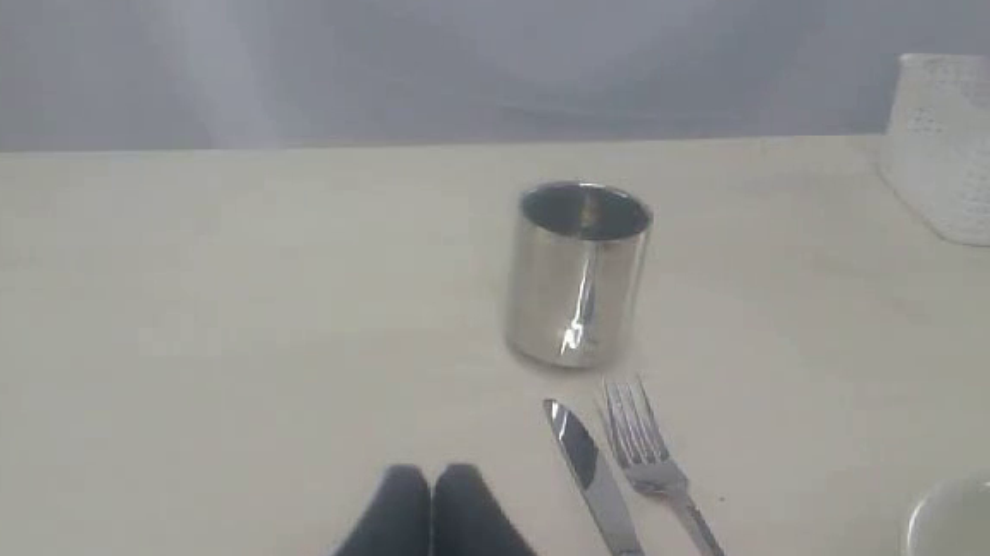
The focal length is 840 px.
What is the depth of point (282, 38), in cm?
76.2
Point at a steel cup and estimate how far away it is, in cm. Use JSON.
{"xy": [579, 275], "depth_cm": 41.2}
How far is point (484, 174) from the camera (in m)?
0.663
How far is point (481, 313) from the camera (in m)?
0.490
